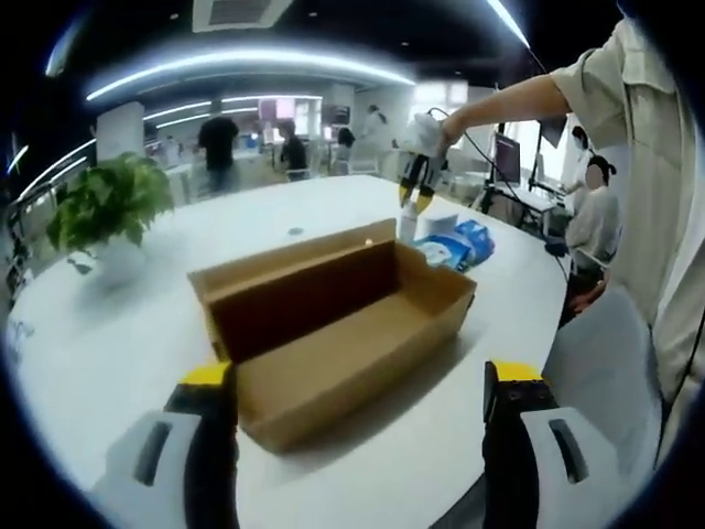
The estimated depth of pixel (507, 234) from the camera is 675mm.
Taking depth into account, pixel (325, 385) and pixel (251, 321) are 115mm apart.
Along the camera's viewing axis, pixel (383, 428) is 195mm out.
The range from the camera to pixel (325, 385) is 235mm.
